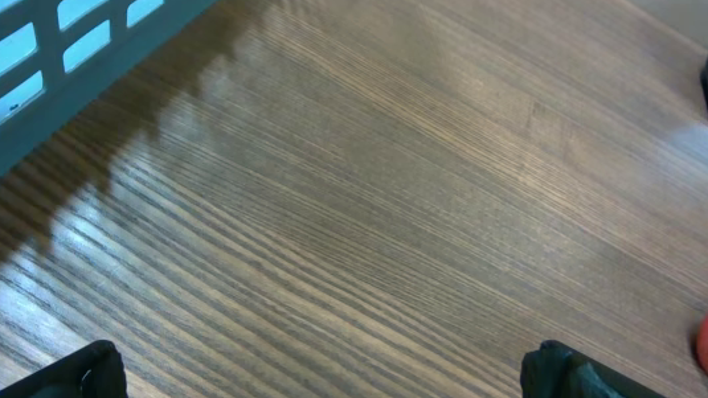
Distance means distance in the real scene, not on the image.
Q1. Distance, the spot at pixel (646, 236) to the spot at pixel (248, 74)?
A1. 30.5 cm

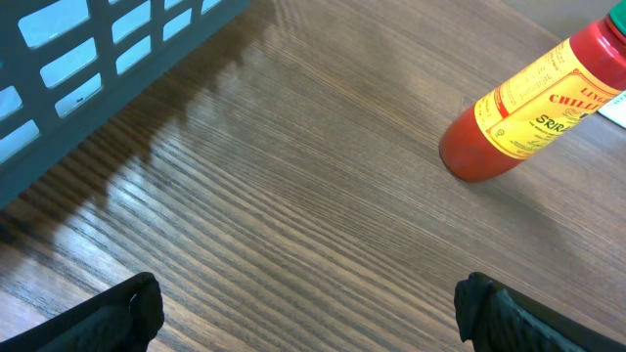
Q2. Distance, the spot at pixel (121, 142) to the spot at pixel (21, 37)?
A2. 10.0 cm

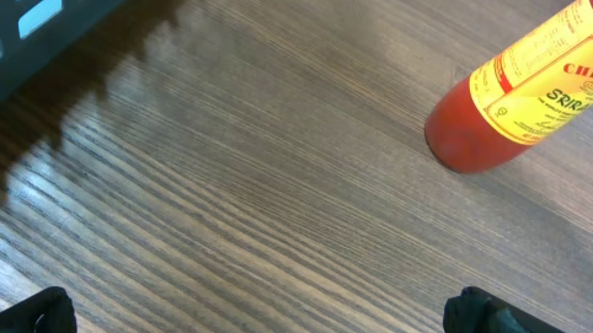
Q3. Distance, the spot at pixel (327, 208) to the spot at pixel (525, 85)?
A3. 12.9 cm

